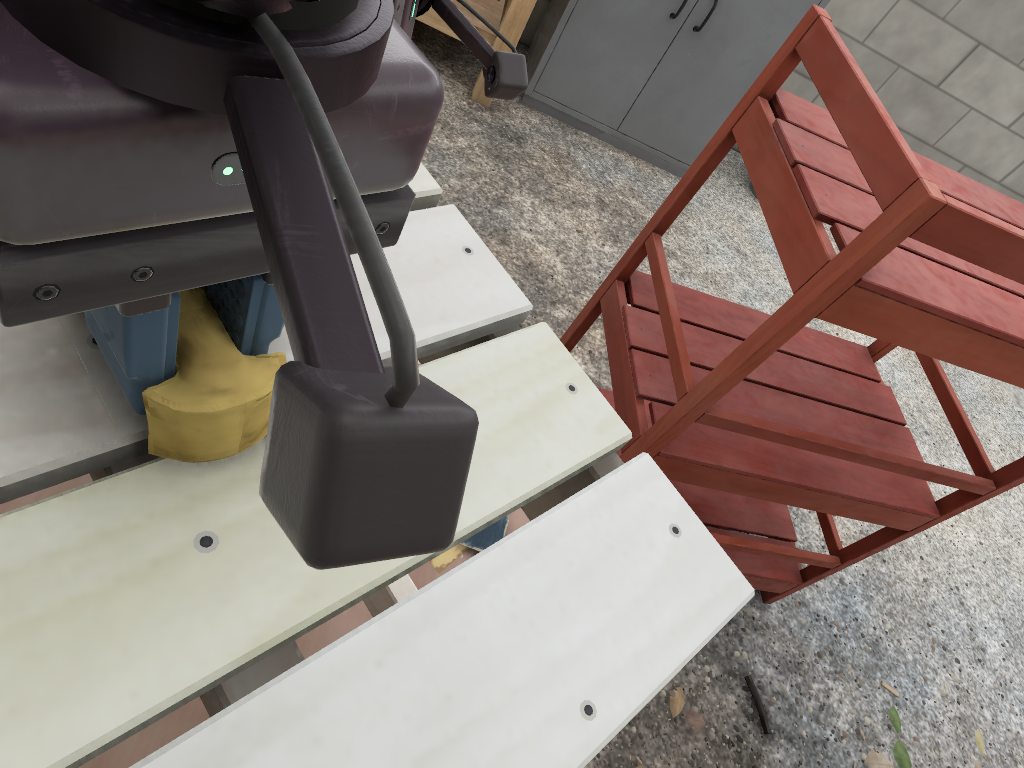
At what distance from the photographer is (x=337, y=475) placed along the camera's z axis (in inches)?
3.46

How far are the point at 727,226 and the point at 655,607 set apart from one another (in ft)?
8.689

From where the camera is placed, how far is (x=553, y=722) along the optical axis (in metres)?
0.205

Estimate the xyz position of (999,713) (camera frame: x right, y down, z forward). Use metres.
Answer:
(1.267, 0.856, 1.784)

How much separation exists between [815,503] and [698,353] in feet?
1.124

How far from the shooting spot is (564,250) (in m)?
2.145

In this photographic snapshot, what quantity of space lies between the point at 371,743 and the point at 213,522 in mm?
75

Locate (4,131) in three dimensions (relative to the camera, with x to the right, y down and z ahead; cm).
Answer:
(-7.8, -3.9, 10.5)

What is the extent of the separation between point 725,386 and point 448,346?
0.738m

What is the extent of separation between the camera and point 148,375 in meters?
0.186

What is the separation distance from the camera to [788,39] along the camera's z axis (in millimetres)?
982

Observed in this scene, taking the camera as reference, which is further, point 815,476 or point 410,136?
point 815,476

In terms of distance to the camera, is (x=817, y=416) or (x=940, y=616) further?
(x=940, y=616)

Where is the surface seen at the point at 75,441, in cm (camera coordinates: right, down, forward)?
(-12.3, 1.6, 19.4)

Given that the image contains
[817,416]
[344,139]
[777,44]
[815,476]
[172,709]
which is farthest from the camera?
[777,44]

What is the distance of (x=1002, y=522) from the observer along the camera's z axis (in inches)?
90.38

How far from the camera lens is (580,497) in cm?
25.7

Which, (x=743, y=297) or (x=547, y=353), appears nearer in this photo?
(x=547, y=353)

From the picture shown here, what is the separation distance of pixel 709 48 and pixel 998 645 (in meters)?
2.047

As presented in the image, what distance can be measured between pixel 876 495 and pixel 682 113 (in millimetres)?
1751

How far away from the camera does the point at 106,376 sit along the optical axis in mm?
209

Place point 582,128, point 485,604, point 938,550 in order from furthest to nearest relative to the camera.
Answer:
point 582,128
point 938,550
point 485,604

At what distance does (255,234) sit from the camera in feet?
0.514
